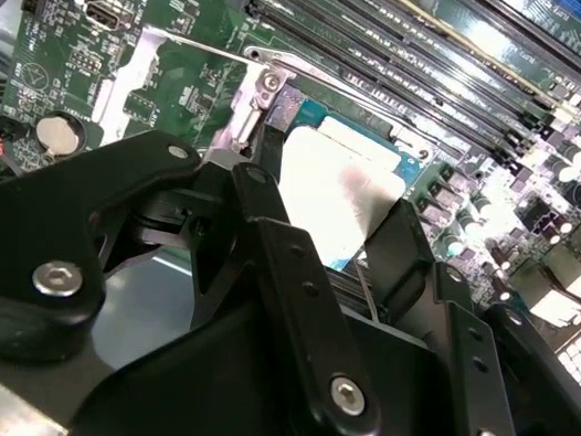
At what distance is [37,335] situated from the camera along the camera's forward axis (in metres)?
0.062

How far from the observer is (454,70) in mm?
193

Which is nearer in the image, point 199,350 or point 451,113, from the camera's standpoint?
point 199,350

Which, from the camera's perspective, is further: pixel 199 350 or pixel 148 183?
pixel 148 183

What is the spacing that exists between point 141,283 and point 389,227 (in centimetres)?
13.5

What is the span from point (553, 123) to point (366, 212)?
0.104 m

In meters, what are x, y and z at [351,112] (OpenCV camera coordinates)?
(0.029, -0.050, 0.206)

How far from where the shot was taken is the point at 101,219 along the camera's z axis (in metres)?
0.084

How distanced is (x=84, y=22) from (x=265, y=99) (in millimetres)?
86

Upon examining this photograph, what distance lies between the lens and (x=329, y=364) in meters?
0.069

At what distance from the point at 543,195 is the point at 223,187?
0.187 m

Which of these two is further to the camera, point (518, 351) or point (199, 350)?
point (518, 351)

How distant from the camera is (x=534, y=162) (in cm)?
19.8

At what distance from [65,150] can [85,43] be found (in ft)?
0.173

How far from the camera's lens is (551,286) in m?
0.223

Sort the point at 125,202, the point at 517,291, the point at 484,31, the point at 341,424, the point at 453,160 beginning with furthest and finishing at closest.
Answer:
the point at 517,291 > the point at 453,160 > the point at 484,31 > the point at 125,202 > the point at 341,424

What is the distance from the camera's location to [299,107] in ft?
0.669

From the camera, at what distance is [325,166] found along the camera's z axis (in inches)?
6.10

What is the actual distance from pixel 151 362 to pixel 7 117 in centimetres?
20.0

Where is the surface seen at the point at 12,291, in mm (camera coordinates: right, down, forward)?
(-39, 10, 61)

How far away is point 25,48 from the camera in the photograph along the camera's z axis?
198 millimetres

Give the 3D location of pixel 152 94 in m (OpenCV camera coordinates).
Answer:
(-0.065, -0.058, 0.207)

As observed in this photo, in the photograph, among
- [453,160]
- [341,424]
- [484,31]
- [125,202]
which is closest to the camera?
[341,424]
